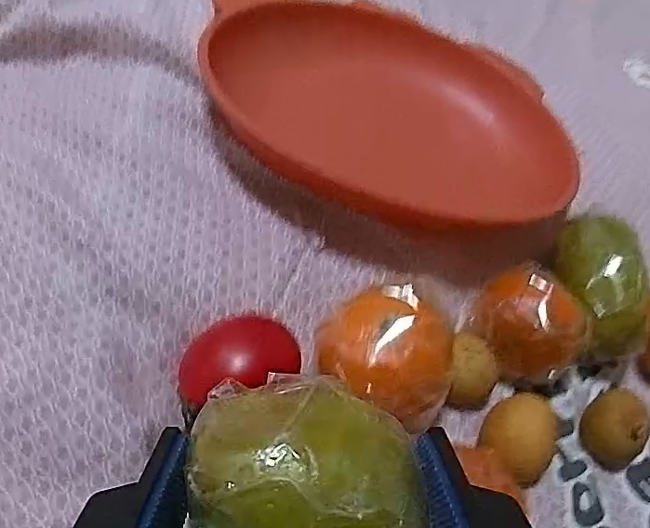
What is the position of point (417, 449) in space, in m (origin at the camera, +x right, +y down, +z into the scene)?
(0.019, 0.037, 0.111)

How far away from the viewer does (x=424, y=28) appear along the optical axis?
0.837 feet

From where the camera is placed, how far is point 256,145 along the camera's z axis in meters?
0.17

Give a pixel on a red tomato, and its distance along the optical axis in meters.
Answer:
(241, 355), 0.139 meters

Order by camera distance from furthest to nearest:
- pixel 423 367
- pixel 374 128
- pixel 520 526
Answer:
pixel 374 128, pixel 423 367, pixel 520 526

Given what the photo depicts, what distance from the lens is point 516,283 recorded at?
0.18 m

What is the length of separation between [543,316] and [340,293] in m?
0.07

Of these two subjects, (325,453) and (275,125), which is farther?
(275,125)

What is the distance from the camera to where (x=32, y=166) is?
16.7 centimetres

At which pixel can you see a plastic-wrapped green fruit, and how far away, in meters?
(306, 495), 0.091 meters

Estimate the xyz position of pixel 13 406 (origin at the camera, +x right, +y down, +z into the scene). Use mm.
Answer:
(-75, 33, 120)

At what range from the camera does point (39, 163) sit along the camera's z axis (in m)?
0.17

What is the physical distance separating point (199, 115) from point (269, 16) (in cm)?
6.2

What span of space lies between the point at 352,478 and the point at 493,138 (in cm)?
18.9

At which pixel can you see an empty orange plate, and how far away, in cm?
(385,123), 22.6 cm

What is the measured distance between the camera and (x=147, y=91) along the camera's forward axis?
0.660ft

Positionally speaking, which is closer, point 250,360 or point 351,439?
point 351,439

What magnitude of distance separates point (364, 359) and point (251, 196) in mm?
71

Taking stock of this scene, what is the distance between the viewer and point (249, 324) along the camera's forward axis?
146mm

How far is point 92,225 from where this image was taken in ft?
0.52
